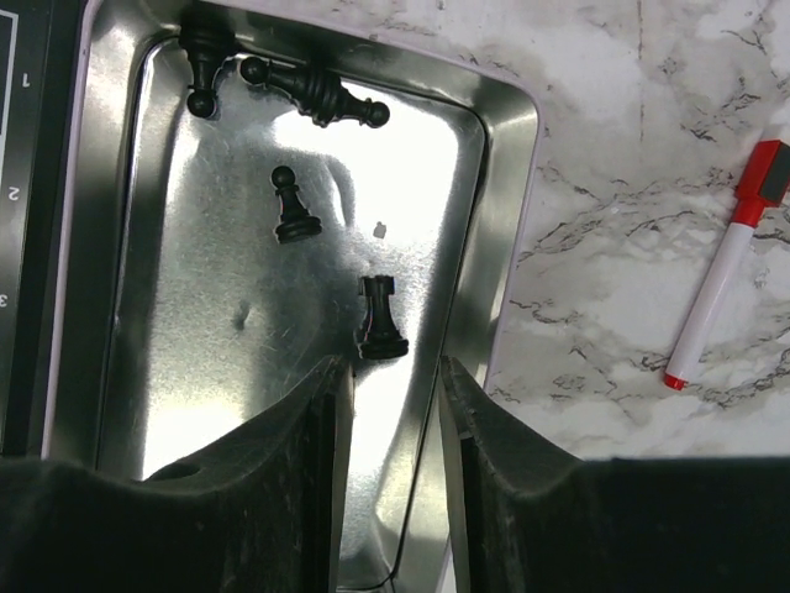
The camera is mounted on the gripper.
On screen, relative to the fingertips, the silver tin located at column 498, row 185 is higher.
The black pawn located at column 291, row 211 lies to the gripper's left.
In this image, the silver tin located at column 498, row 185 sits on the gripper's right.
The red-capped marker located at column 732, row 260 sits 15.2 cm from the gripper's fingertips.
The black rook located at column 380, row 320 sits 3.9 cm from the gripper's fingertips.
